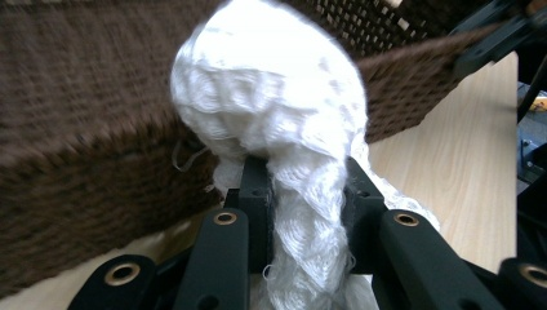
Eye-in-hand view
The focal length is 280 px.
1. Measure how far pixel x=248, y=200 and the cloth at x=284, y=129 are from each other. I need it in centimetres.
Around 2.1 centimetres.
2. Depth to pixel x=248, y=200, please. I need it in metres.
Around 0.073 metres.
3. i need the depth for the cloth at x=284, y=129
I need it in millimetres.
Around 73 millimetres.
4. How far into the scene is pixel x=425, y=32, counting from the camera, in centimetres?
Around 25.1 centimetres.
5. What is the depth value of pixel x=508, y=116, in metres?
Around 0.326 metres.
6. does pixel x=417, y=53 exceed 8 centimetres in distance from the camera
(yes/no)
Yes.
